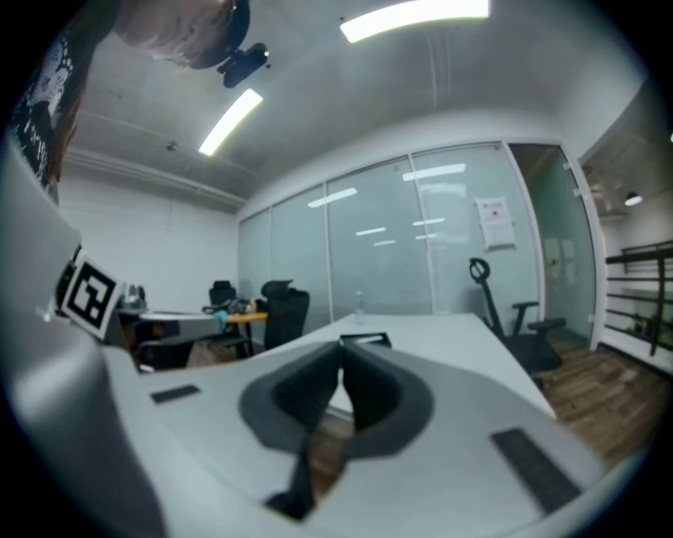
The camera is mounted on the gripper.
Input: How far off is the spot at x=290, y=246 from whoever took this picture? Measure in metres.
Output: approximately 2.14m
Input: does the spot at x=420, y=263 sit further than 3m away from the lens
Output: no
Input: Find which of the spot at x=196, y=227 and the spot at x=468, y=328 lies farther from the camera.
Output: the spot at x=196, y=227
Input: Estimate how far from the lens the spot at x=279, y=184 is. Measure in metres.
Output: approximately 2.38m
